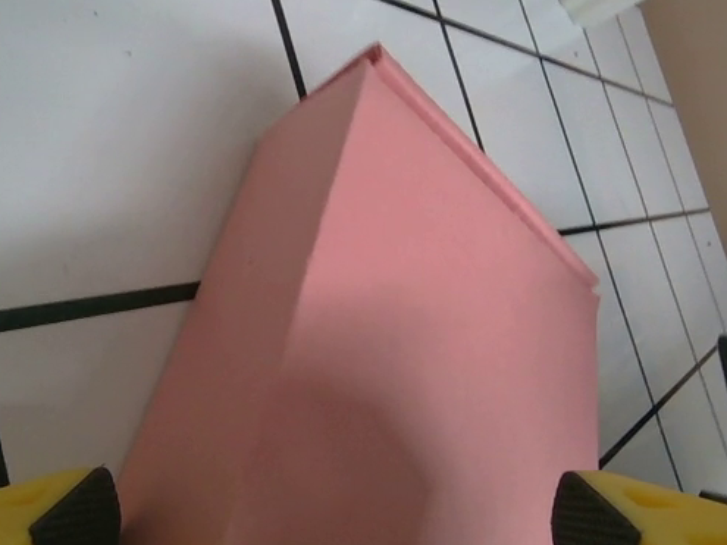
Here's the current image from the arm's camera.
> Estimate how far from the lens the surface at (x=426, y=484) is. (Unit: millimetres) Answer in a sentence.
From where the picture was taken, the surface at (x=426, y=484) is about 105 millimetres away.
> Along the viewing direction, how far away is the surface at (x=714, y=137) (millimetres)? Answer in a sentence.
The surface at (x=714, y=137) appears at a camera distance of 571 millimetres.
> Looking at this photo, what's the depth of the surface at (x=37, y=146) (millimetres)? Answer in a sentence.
The camera is separated from the surface at (x=37, y=146) by 111 millimetres.
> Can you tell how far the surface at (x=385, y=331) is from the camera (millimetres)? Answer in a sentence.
From where the picture was taken, the surface at (x=385, y=331) is about 108 millimetres away.
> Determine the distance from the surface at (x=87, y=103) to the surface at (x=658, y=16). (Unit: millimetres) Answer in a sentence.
Taking depth into account, the surface at (x=87, y=103) and the surface at (x=658, y=16) are 621 millimetres apart.
